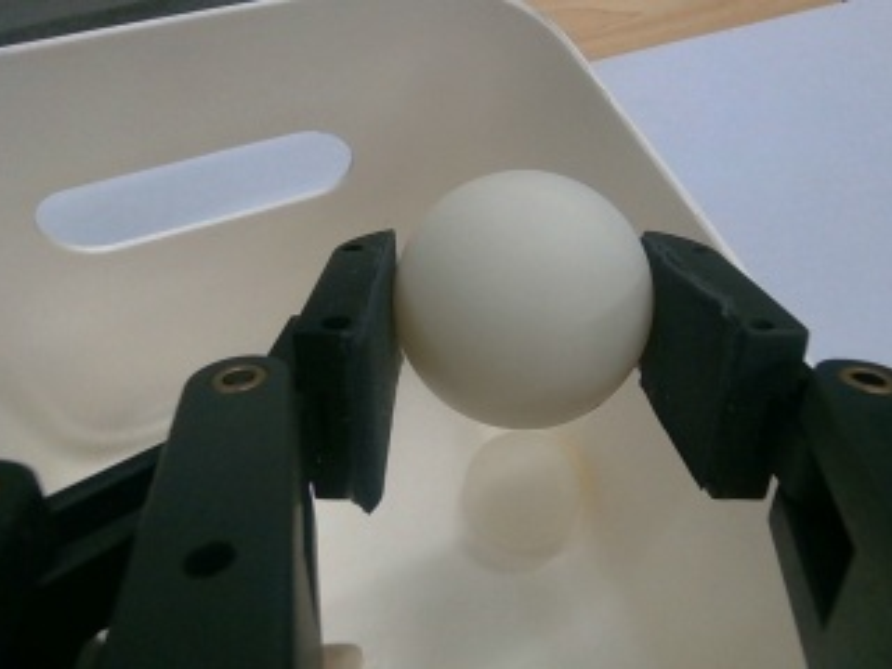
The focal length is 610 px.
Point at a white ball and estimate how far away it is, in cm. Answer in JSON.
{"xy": [522, 291], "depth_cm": 9.7}
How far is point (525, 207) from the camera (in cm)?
10.1
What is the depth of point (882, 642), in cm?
5.6
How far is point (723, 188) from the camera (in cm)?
31.0
